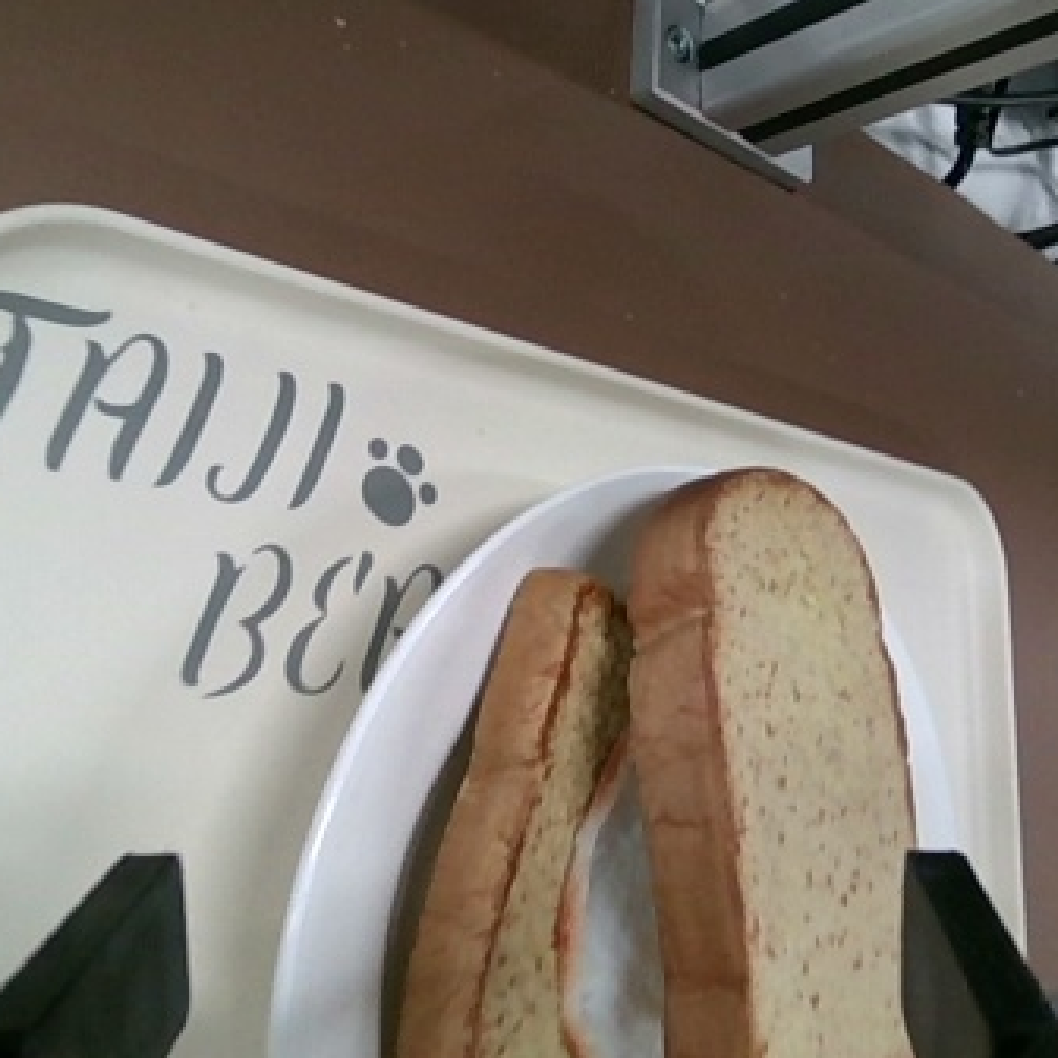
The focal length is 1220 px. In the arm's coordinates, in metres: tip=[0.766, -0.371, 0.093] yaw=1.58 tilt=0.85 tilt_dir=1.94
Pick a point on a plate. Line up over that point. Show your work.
Plate: at (338, 987)
Where the gripper would land: (201, 817)
Offset right in the image: about 0.015 m
Offset up in the image: about -0.028 m
Image right, in the arm's axes = (cos(yaw), sin(yaw)) = (cos(1.58), sin(1.58)) = (-0.009, 1.000)
Image up, in the arm's axes = (-sin(yaw), cos(yaw)) = (-1.000, -0.009)
Move = offset right * image right + offset up * image up = 0.015 * (-0.009, 1.000) + (-0.028) * (-1.000, -0.009) = (0.028, 0.015) m
New position = tip + move = (0.766, -0.371) + (0.028, 0.015) = (0.794, -0.356) m
Distance to move = sqrt(0.028^2 + 0.015^2) = 0.032 m
Already lined up (within 0.02 m)? 0.032 >= 0.02, so no
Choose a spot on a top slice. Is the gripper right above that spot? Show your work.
Top slice: at (773, 813)
Where the gripper would land: (201, 817)
Offset right in the image: about 0.084 m
Offset up in the image: about -0.002 m
Image right, in the arm's axes = (cos(yaw), sin(yaw)) = (cos(1.58), sin(1.58)) = (-0.009, 1.000)
Image up, in the arm's axes = (-sin(yaw), cos(yaw)) = (-1.000, -0.009)
Move = offset right * image right + offset up * image up = 0.084 * (-0.009, 1.000) + (-0.002) * (-1.000, -0.009) = (0.001, 0.084) m
New position = tip + move = (0.766, -0.371) + (0.001, 0.084) = (0.767, -0.287) m
Distance to move = sqrt(0.001^2 + 0.084^2) = 0.084 m
Lined up (within 0.02 m)? 0.084 >= 0.02, so no
